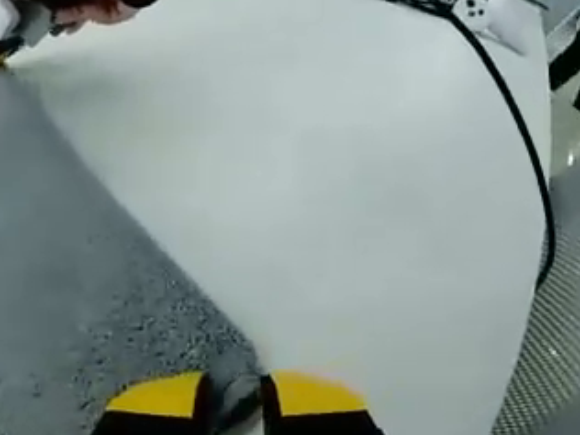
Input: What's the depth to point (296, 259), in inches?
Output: 6.7 inches
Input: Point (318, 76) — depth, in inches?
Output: 11.4 inches
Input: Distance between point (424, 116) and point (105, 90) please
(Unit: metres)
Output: 0.233 metres
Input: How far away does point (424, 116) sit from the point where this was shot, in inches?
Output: 11.0 inches
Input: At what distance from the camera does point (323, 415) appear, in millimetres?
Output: 85 millimetres
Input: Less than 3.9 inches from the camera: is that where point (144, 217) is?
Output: no
